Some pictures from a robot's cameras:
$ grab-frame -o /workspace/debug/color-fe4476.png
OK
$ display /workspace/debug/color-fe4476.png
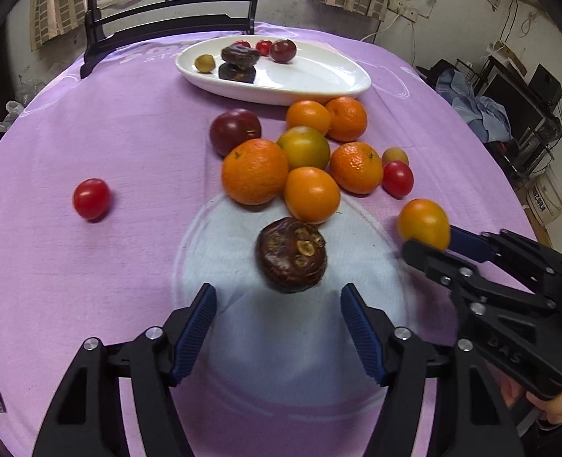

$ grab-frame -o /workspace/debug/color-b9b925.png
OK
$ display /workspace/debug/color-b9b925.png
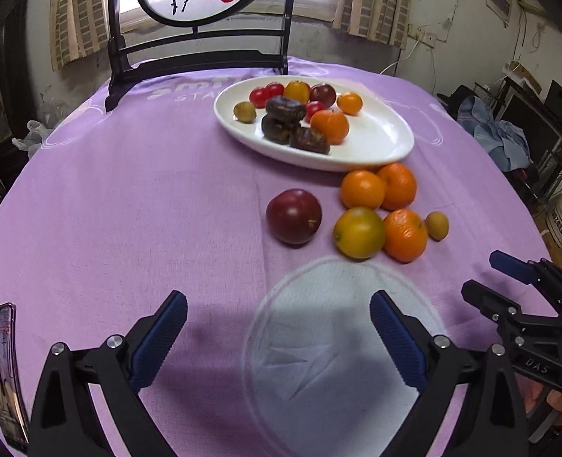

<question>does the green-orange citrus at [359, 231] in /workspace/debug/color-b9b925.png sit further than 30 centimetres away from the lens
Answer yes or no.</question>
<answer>no</answer>
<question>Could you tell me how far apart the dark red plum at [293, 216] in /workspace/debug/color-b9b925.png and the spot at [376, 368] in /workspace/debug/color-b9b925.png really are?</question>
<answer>approximately 11.8 centimetres</answer>
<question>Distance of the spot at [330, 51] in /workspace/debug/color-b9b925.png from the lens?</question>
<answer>approximately 82.7 centimetres</answer>
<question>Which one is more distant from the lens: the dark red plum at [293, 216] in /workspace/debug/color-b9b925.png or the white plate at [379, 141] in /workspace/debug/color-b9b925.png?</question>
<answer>the white plate</answer>
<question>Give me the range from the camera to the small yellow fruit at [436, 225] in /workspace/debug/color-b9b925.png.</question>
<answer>approximately 18.2 centimetres</answer>
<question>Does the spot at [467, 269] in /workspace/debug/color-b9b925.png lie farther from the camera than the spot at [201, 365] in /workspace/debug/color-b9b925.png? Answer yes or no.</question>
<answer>yes</answer>
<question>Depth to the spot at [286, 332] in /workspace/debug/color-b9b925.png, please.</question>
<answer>approximately 13.5 centimetres</answer>
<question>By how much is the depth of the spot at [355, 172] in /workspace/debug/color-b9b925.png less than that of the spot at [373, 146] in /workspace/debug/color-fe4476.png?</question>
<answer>3.3 centimetres</answer>
